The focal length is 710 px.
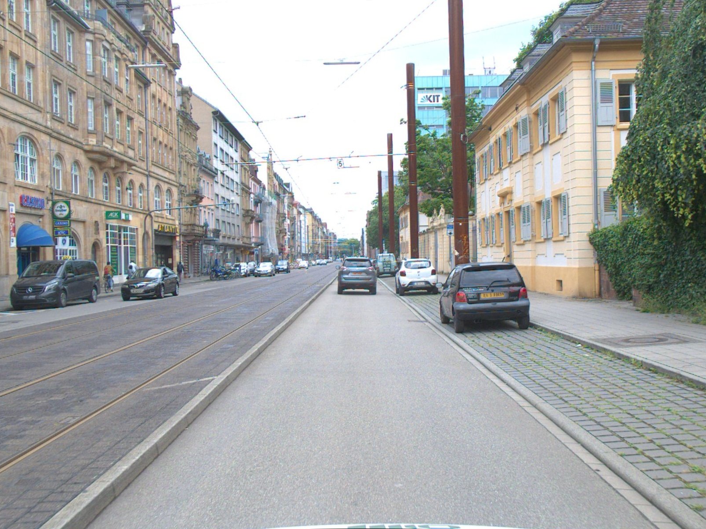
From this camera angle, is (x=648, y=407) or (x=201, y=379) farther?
(x=201, y=379)

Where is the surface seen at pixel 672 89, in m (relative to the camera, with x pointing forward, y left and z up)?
(13.24, -5.99, 3.13)

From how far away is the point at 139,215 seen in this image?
180 ft

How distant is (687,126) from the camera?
38.1 ft

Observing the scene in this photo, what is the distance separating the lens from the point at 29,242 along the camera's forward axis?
35.6 m

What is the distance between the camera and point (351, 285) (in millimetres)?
32363

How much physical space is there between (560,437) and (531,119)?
22.2 m

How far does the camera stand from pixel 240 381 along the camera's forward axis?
29.3 ft

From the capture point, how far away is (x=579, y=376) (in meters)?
8.93

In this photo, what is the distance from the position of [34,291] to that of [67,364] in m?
19.3

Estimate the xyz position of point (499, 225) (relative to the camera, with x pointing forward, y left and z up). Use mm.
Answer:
(33048, -6841, 1760)

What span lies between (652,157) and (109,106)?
4081 centimetres

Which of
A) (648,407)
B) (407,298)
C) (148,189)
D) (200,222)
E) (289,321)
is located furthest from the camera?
(200,222)

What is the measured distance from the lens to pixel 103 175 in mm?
47970

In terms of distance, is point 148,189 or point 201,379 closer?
point 201,379

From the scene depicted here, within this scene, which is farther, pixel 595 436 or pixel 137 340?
pixel 137 340

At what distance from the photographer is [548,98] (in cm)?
2449

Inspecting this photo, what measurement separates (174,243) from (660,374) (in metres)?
60.7

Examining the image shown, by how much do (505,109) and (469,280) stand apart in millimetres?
17114

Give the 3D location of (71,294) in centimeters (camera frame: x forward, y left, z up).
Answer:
(2927, 1147, -116)

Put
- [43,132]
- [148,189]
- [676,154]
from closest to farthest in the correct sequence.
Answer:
[676,154], [43,132], [148,189]

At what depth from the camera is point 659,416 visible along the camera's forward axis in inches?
262

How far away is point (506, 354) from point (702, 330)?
11.4ft
